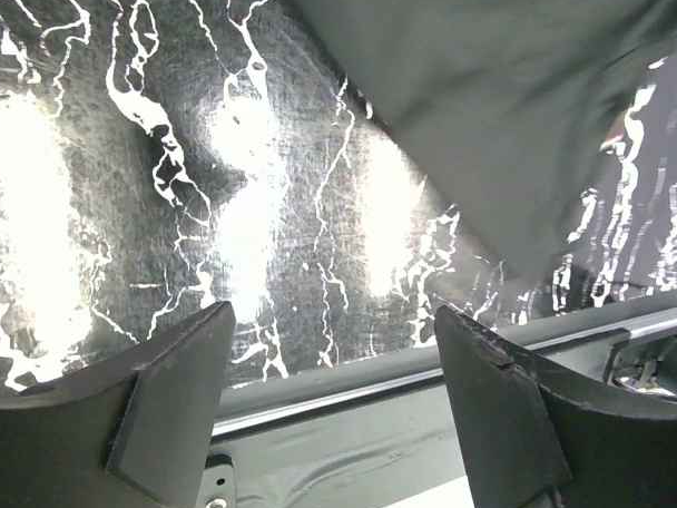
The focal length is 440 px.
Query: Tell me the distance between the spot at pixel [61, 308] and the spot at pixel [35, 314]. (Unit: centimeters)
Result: It's about 1.3 cm.
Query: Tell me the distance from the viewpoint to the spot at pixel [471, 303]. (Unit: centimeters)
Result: Roughly 35.9 cm from the viewpoint.
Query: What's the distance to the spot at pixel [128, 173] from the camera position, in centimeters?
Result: That's 22.3 cm.
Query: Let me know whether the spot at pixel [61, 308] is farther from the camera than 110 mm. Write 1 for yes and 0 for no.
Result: 1
